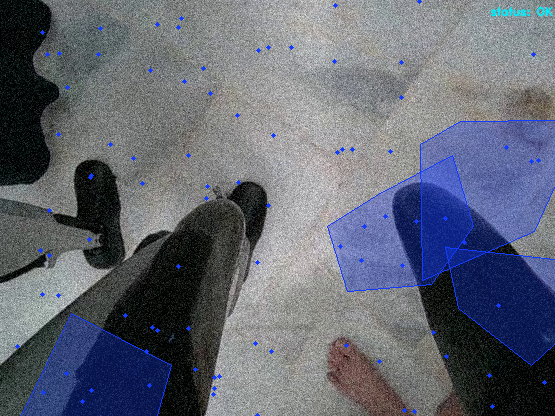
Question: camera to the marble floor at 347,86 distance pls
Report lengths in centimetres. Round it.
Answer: 62 cm

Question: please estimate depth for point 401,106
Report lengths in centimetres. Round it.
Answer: 63 cm

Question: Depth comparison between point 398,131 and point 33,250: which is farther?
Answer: Point 398,131

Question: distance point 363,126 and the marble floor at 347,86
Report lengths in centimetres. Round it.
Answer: 8 cm

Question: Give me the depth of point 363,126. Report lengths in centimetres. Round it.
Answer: 63 cm

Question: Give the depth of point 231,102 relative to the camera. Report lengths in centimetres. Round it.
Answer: 62 cm

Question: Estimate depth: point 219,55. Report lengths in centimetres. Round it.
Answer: 61 cm

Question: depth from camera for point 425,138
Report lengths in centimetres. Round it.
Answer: 64 cm

